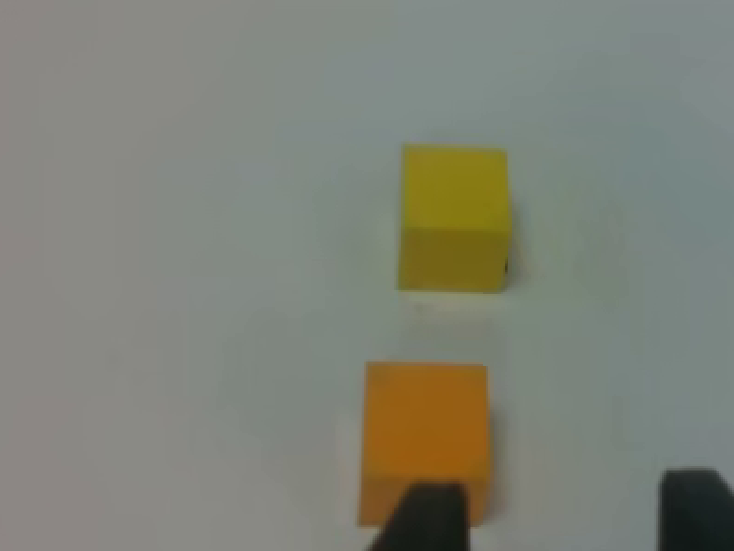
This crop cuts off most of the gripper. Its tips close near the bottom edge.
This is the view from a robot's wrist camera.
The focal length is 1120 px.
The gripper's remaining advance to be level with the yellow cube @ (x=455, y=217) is twenty-eight centimetres.
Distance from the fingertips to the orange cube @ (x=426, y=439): twenty-four centimetres.
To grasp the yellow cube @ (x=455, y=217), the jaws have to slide left.
